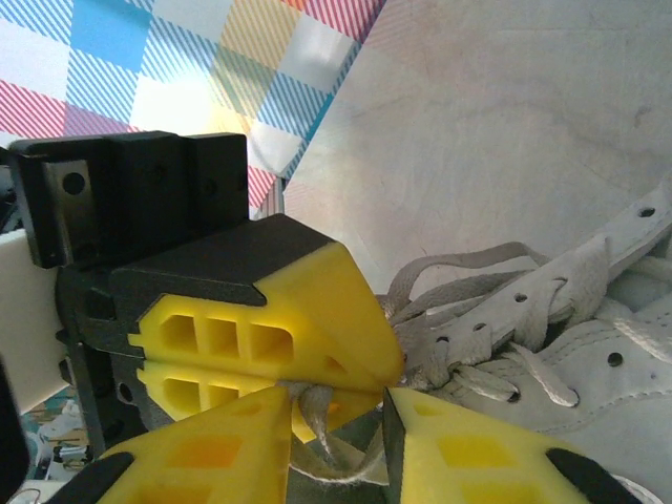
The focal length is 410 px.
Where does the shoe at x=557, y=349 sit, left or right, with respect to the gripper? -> right
